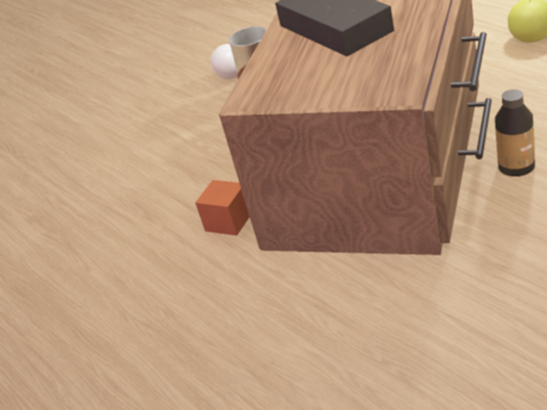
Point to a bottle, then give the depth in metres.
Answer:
(514, 136), 1.232 metres

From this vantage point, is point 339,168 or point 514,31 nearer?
point 339,168

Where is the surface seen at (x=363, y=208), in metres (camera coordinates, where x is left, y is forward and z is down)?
(-0.121, 1.164, 0.005)

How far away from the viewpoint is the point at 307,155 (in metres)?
1.131

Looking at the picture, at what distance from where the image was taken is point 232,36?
1.597 metres

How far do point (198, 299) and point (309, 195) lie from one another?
0.216 m

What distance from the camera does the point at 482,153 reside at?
123.1 centimetres

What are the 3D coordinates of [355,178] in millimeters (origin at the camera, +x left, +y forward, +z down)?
(-107, 1134, -35)

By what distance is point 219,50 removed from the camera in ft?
5.466

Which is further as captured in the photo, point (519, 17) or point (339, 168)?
point (519, 17)

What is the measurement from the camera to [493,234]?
3.901ft

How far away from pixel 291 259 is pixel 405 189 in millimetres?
211

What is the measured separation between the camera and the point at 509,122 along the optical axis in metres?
1.225

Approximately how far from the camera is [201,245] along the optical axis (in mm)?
1310

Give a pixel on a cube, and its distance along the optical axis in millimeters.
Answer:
(222, 207), 1282 millimeters

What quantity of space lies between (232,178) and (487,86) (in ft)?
1.527

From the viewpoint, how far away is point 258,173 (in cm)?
117.5

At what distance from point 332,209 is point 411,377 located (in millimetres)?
265

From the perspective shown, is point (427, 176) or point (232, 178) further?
point (232, 178)
